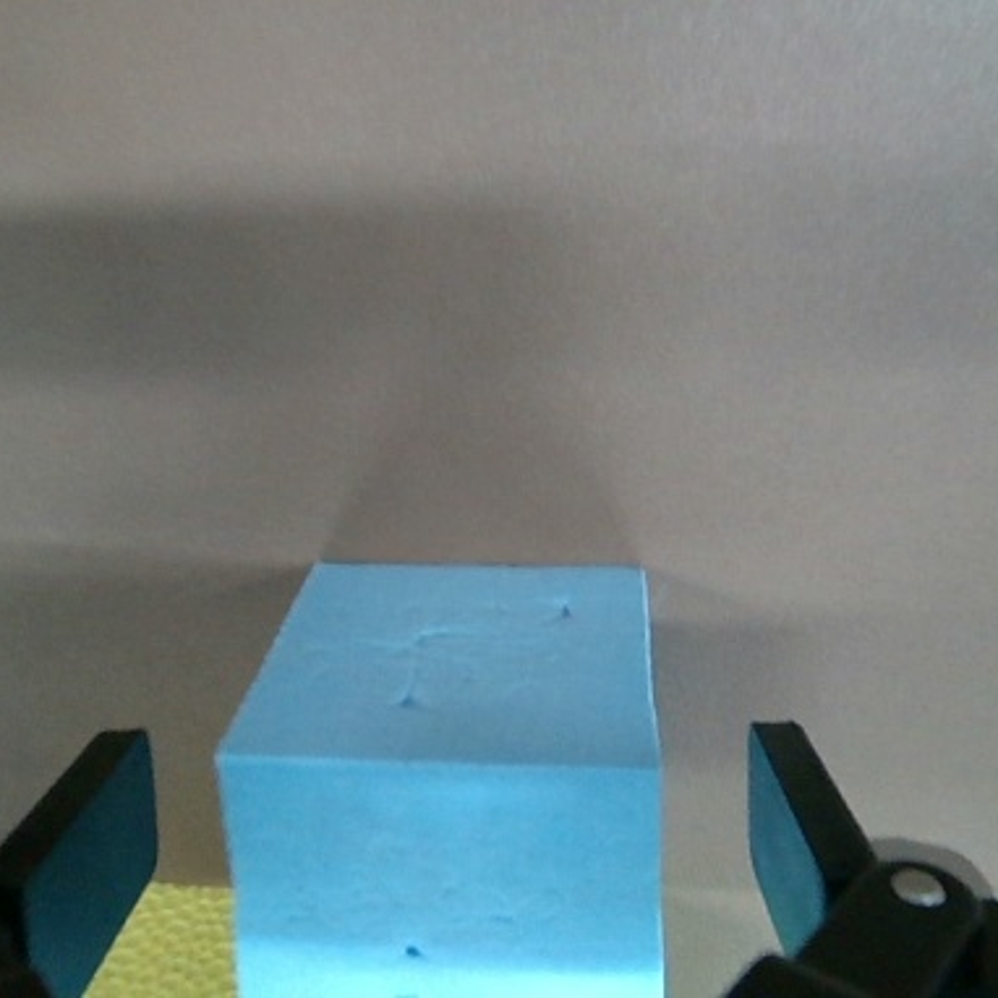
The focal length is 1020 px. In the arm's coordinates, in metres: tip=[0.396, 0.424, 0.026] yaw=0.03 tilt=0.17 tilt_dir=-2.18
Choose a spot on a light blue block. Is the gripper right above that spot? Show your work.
Light blue block: pixel (440, 761)
Where the gripper would land: (451, 743)
Gap right in the picture ~ 0.004 m
Gap up in the picture ~ 0.019 m
Picture right, in the arm's axes = (cos(yaw), sin(yaw)) = (cos(0.03), sin(0.03)) = (1.000, 0.030)
Picture up, in the arm's axes = (-sin(yaw), cos(yaw)) = (-0.030, 1.000)
Move = gap right * picture right + gap up * picture up = 0.004 * (1.000, 0.030) + 0.019 * (-0.030, 1.000) = (0.003, 0.019) m
New position = tip + move = (0.396, 0.424) + (0.003, 0.019) = (0.399, 0.443) m
Length of the move = sqrt(0.003**2 + 0.019**2) = 0.019 m
Lined up (within 0.02 m)? 0.019 < 0.02, so yes
